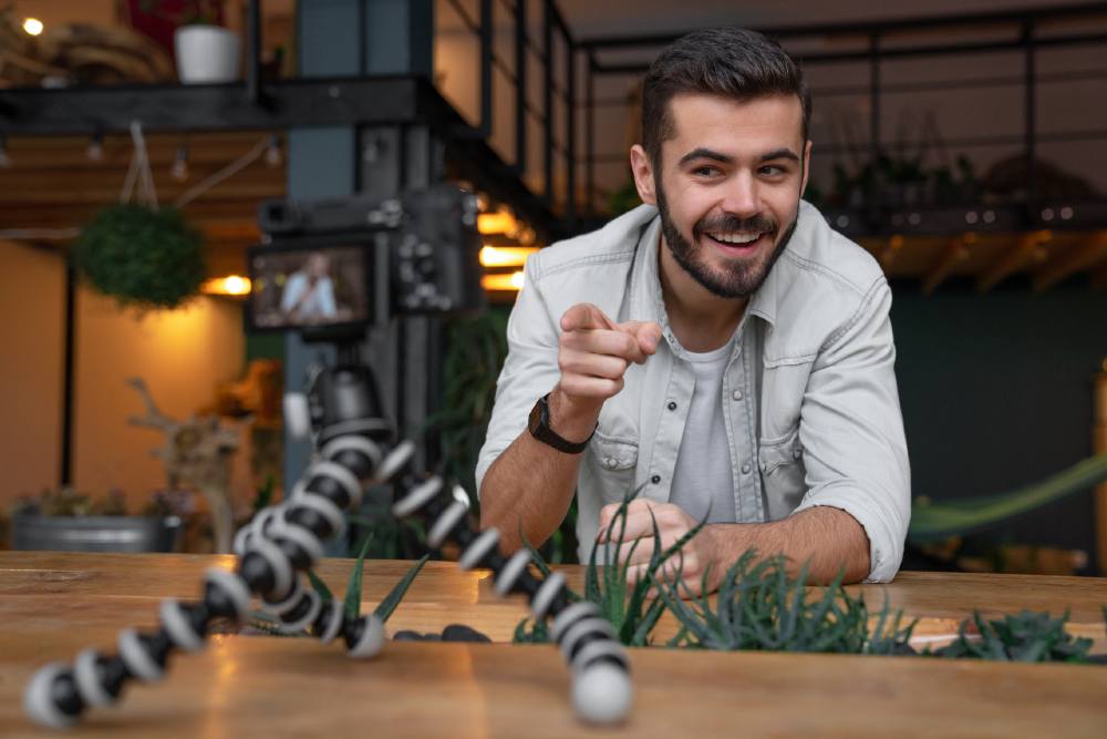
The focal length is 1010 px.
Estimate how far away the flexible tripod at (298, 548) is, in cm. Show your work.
Edges: (22, 696), (634, 692)
Actual size ≈ 30.7 cm
Apparent size = √((634 - 22)² + (696 - 692)²) = 612 px
Distance from the camera = focal length × actual size / apparent size = 1010 × 30.7 / 612 = 50.7 cm
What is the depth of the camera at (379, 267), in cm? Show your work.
Edges: (248, 273), (480, 251)
Actual size ≈ 12.4 cm
Apparent size = √((480 - 248)² + (273 - 251)²) = 233 px
Distance from the camera = focal length × actual size / apparent size = 1010 × 12.4 / 233 = 53.8 cm
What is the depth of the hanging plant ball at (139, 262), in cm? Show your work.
Edges: (73, 255), (206, 255)
Actual size ≈ 34.8 cm
Apparent size = 206 - 73 = 133 px
Distance from the camera = focal length × actual size / apparent size = 1010 × 34.8 / 133 = 264.3 cm
